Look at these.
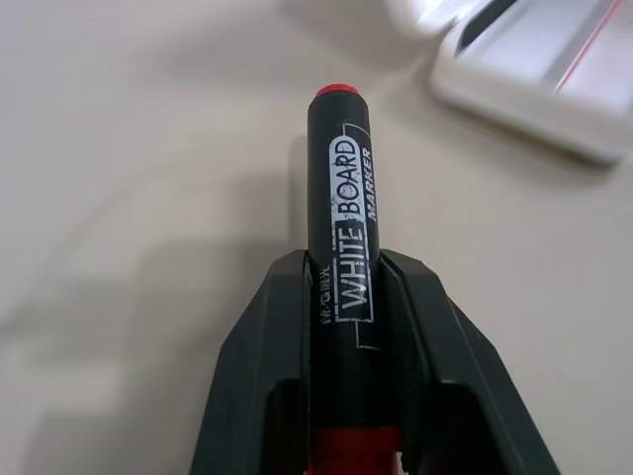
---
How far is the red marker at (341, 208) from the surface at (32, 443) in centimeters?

9.5 cm

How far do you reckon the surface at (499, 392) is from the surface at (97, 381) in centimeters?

9.7 cm

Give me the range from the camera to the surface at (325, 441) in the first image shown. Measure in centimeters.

7.2 cm

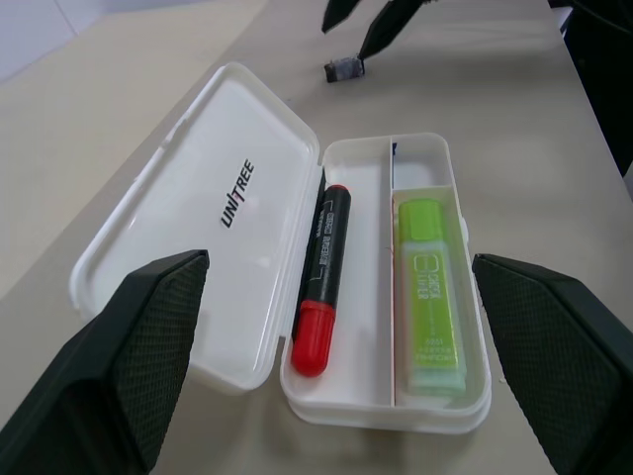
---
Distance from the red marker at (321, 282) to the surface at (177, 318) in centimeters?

13.1 cm

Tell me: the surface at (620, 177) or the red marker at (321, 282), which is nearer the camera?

the red marker at (321, 282)

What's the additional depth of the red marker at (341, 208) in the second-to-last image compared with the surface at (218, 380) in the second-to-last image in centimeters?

3.4 cm

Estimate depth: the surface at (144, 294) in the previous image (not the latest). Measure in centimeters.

11.4 cm

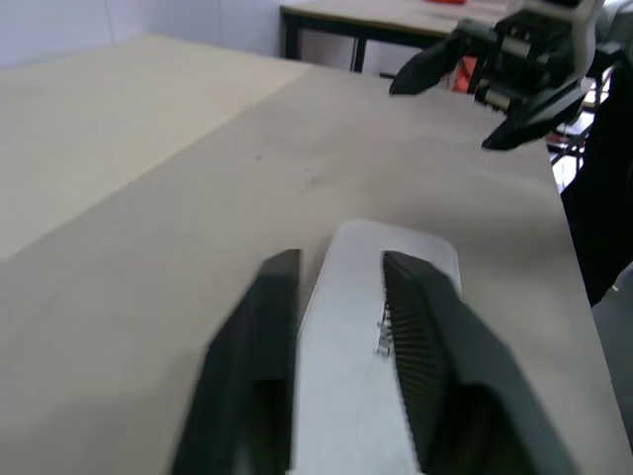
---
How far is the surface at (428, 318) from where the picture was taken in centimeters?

6.8 cm

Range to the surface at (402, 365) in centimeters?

8.2 cm

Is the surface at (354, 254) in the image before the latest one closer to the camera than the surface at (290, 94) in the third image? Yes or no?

yes

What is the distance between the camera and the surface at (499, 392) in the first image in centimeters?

5.9 cm

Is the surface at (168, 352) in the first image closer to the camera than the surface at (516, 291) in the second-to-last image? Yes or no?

no

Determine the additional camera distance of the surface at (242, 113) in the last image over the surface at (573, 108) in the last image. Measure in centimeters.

22.6 cm

